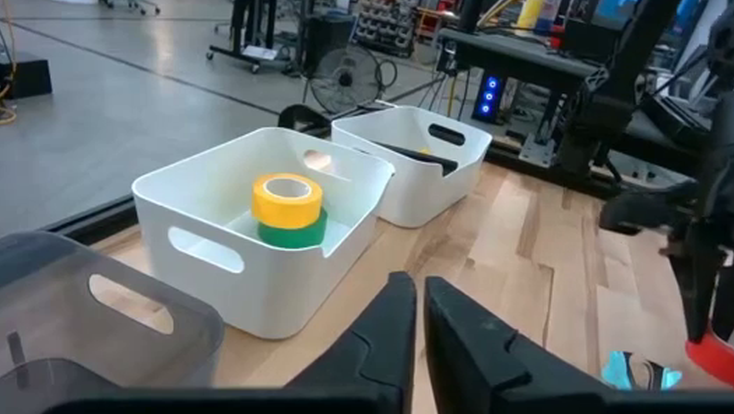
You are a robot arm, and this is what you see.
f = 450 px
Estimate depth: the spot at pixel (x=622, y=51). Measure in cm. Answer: 60.2cm
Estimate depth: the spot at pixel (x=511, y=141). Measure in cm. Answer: 79.6cm
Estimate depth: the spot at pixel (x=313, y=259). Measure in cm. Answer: 29.5cm
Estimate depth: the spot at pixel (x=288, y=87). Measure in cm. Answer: 330.0cm
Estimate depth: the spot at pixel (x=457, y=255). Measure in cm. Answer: 46.9cm
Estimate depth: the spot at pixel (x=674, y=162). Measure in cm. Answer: 85.8cm
